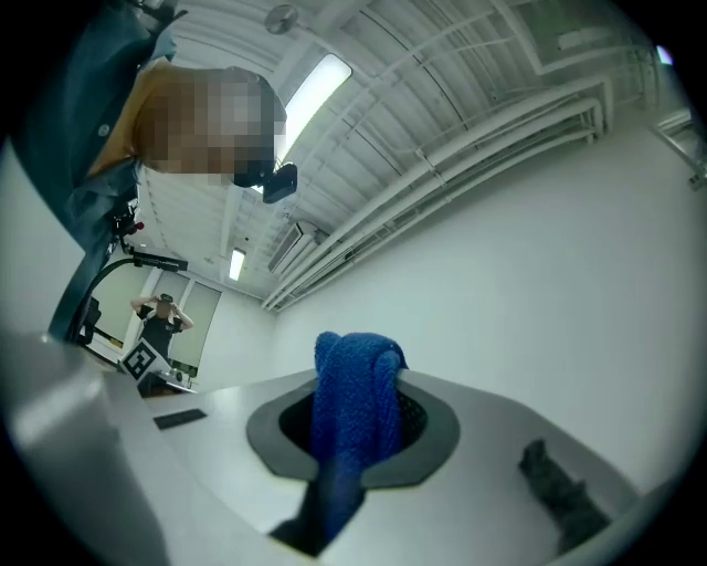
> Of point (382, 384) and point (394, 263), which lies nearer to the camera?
point (382, 384)
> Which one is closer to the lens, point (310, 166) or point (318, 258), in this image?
point (310, 166)
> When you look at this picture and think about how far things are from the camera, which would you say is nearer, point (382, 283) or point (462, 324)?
point (462, 324)
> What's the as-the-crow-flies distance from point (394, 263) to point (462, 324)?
about 0.88 metres
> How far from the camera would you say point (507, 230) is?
about 0.89 metres
